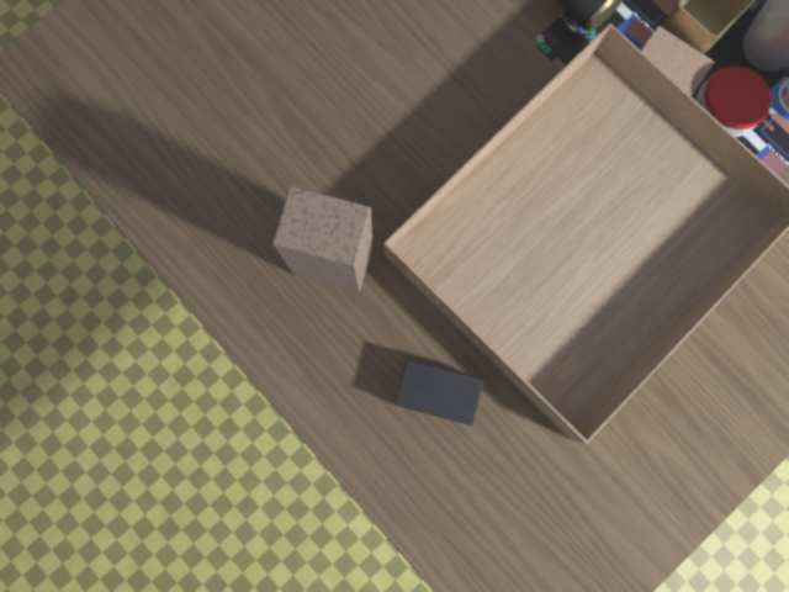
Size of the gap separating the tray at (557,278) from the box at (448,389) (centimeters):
2.7 cm
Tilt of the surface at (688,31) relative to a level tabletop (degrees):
90 deg
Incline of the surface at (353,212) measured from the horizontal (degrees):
0 deg
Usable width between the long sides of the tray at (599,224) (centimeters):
31.8 cm
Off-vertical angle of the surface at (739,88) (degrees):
90 deg
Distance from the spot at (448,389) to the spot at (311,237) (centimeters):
25.4 cm
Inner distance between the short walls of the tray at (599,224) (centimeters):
38.5 cm
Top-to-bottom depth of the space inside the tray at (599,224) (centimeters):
6.1 cm
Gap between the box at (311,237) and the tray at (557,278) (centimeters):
1.6 cm
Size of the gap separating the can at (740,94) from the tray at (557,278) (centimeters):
2.1 cm
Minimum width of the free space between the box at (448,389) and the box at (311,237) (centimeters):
10.1 cm
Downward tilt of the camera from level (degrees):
82 deg
